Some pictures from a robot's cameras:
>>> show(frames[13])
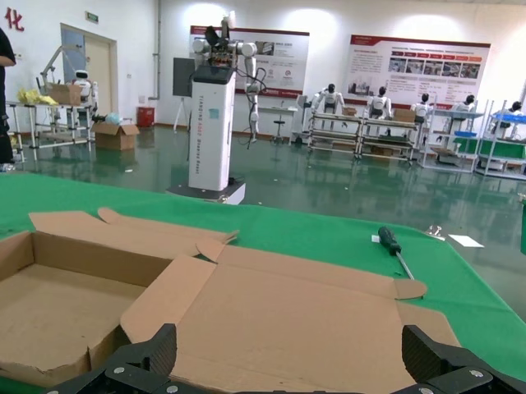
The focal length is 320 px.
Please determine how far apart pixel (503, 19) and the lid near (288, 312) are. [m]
The actual distance between pixel (503, 19) and the lid near (288, 312) is close to 7.82 m.

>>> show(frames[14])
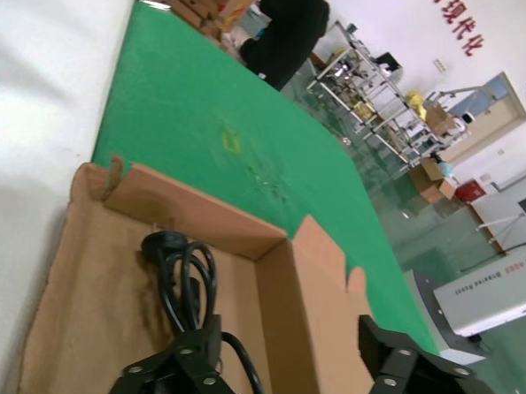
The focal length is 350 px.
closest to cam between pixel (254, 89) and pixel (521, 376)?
Between pixel (254, 89) and pixel (521, 376), the lens is nearest to pixel (254, 89).

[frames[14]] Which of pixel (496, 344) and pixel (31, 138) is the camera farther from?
Given pixel (496, 344) and pixel (31, 138), the farther one from the lens is pixel (496, 344).

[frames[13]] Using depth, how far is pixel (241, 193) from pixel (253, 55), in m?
The vector from pixel (241, 193) to pixel (253, 55) has a length of 1.14 m.

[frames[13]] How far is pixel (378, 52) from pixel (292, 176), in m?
Pixel (378, 52) and pixel (292, 176) are 3.65 m apart.

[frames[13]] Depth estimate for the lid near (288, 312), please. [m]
The lid near (288, 312) is at a depth of 0.35 m.

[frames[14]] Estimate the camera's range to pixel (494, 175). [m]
Seen from the camera, pixel (494, 175) lies at a depth of 6.32 m.

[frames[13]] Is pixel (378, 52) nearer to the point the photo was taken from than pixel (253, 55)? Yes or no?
no

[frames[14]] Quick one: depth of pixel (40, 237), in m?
In camera coordinates, pixel (40, 237) has a depth of 0.25 m.

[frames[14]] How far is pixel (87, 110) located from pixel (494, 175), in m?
The actual distance between pixel (87, 110) and pixel (494, 175) is close to 7.46 m.

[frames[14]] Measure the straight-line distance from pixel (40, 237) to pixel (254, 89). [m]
The distance of pixel (40, 237) from pixel (254, 89) is about 0.53 m.

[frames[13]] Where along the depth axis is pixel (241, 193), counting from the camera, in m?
The camera is separated from pixel (241, 193) by 2.84 m.

